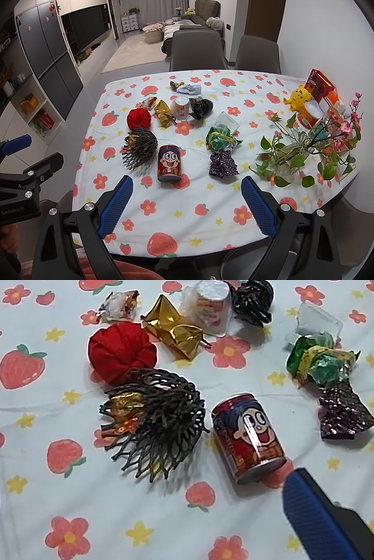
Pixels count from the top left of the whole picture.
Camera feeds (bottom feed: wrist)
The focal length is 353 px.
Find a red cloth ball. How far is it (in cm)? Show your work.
Location: (121, 351)
Opposite edges: (91, 365), (149, 337)
Apparent size = sqrt((149 - 91)^2 + (365 - 337)^2) = 64 px
True size: about 8.4 cm
Depth = focal length * true size / apparent size = 353 * 8.4 / 64 = 46.3 cm
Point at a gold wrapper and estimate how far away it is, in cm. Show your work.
Location: (174, 325)
Opposite edges: (151, 309), (198, 350)
Apparent size = sqrt((198 - 151)^2 + (350 - 309)^2) = 62 px
True size: about 9.3 cm
Depth = focal length * true size / apparent size = 353 * 9.3 / 62 = 53.0 cm
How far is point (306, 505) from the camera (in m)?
0.10
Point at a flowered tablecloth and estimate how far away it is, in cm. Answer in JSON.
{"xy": [138, 555], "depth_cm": 35.8}
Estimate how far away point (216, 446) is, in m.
0.43
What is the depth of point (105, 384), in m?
0.49
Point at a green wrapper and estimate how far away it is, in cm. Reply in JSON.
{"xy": [319, 360], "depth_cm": 42.1}
